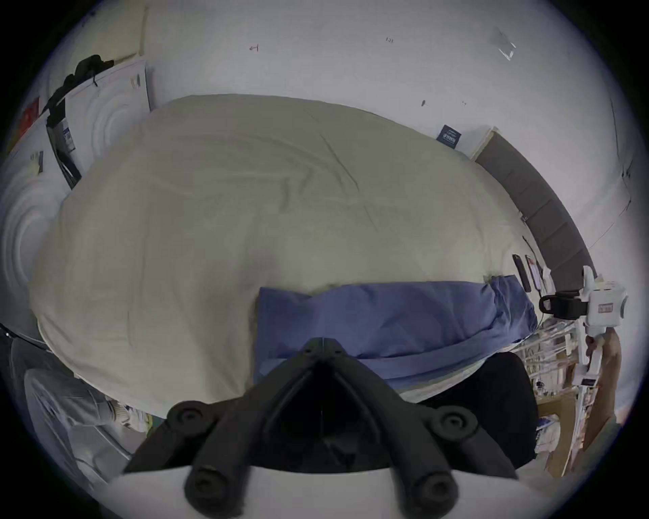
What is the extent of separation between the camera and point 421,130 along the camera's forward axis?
94.9 centimetres

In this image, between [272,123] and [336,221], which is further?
[272,123]

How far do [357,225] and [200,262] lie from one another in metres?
0.25

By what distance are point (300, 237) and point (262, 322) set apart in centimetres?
13.6

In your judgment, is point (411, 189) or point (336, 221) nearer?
point (336, 221)

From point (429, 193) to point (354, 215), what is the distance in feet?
0.94

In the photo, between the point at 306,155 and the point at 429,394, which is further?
the point at 306,155

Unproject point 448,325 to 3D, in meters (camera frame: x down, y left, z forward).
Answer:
(0.103, -0.197, 0.254)

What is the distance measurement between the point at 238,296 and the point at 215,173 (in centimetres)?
25.5

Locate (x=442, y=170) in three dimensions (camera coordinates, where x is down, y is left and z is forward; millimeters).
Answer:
(-350, -461, 604)

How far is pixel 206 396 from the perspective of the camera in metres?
0.15

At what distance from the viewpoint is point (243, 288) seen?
22.4 centimetres

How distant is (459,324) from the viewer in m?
0.26

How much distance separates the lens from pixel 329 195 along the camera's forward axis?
34.3 cm

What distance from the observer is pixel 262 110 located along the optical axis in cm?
53.1

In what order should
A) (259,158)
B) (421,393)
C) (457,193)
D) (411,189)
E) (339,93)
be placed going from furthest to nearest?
(339,93), (457,193), (411,189), (259,158), (421,393)

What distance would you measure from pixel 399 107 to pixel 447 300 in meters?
1.14

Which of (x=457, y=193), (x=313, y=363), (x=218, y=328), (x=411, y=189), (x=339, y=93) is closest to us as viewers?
(x=313, y=363)

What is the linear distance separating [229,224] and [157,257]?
12.3 cm

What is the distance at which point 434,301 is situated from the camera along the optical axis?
266 mm

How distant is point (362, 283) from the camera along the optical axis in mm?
269

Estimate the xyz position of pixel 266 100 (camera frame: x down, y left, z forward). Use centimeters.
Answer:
(-71.3, 26.1, 63.2)

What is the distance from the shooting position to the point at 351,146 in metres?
0.48
